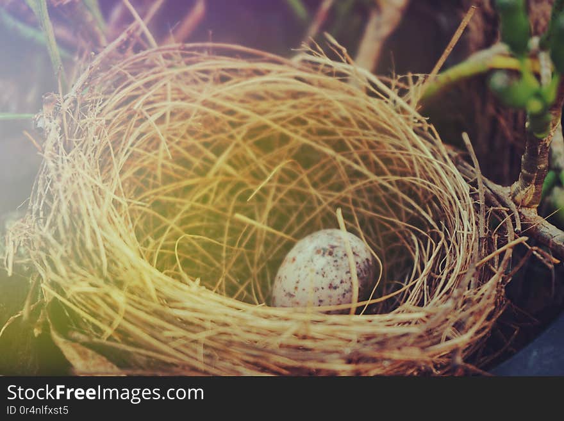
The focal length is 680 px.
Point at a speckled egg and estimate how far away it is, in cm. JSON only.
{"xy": [323, 272], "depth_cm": 12.4}
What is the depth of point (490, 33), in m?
0.149
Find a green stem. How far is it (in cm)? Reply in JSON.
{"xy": [471, 70], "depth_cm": 14.2}
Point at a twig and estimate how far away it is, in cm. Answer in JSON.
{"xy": [480, 194], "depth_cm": 12.0}
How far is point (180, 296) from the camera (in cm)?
11.3
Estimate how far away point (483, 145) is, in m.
0.152
